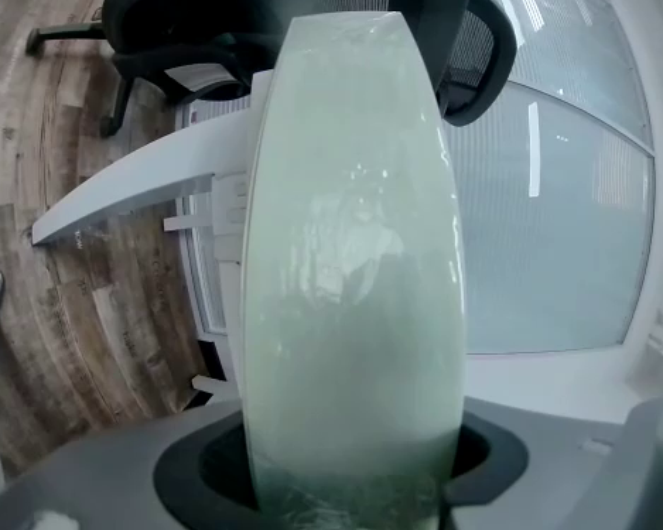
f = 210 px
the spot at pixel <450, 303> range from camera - 6.7 cm
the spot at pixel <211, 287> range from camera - 87.4 cm
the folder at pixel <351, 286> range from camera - 7.0 cm
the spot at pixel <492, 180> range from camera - 59.4 cm
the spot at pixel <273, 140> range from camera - 8.5 cm
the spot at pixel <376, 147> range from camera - 8.0 cm
